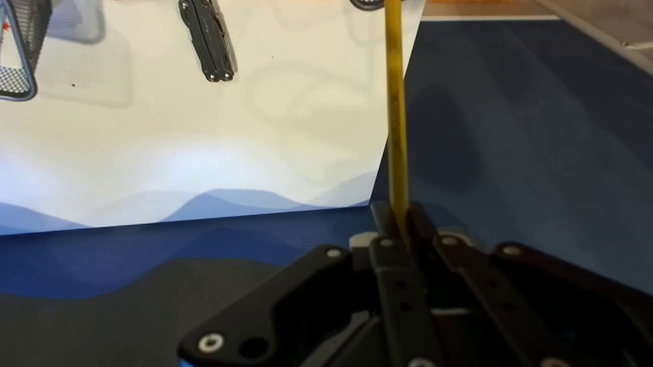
The extra depth of the surface at (x=52, y=245) over the surface at (x=415, y=321) is 52 cm.
The extra depth of the surface at (x=473, y=77) over the surface at (x=256, y=247) is 39 cm.
The extra depth of the surface at (x=280, y=190) over the surface at (x=595, y=281) is 51 cm.
The actual distance between the surface at (x=415, y=321) and the surface at (x=256, y=247) is close to 56 cm.
Measured in 3D, the distance from the surface at (x=595, y=281) to the surface at (x=280, y=190) is 53 cm.
